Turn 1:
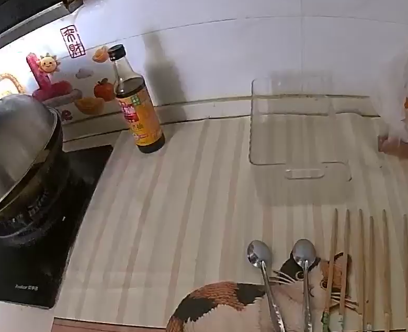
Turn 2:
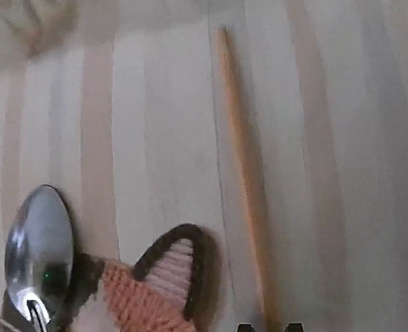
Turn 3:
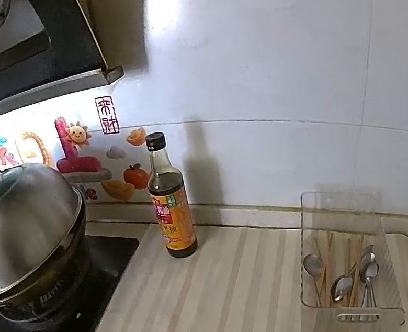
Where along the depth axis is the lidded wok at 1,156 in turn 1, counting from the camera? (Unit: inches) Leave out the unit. 20.1
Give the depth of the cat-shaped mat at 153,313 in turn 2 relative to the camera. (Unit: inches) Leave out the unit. 4.8
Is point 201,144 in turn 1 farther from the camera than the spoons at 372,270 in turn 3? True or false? true
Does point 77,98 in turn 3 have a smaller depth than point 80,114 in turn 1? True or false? true
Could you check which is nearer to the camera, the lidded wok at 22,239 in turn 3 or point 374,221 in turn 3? lidded wok at 22,239 in turn 3
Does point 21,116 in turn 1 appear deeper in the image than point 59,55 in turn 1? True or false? false
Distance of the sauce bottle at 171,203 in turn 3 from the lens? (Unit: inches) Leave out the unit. 21.7
